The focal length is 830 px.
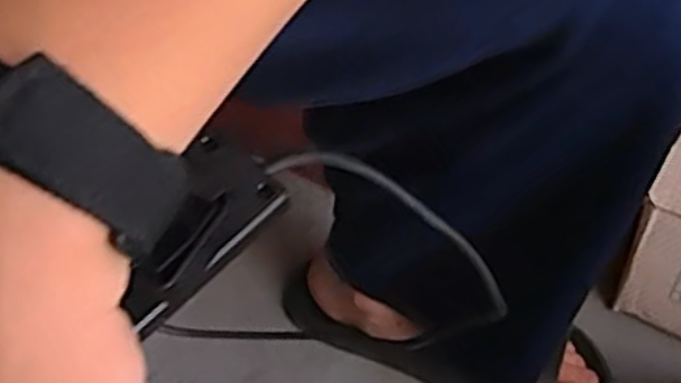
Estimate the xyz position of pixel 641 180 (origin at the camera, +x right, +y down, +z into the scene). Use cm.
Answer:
(14.3, -0.6, 38.2)

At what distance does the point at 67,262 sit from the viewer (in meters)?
0.197

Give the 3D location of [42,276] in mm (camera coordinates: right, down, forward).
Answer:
(-65, 20, 194)

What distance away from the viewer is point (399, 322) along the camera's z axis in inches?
24.12

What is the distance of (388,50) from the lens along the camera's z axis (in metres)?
0.298

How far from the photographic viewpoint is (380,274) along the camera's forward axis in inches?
20.78

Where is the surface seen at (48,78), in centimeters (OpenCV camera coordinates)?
(-5.9, -2.2, 18.5)

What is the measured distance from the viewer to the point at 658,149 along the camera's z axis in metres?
0.359

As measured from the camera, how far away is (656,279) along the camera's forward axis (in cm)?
65.9

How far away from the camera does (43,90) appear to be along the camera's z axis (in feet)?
0.607

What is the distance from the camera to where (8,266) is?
0.619 feet

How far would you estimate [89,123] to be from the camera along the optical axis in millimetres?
188
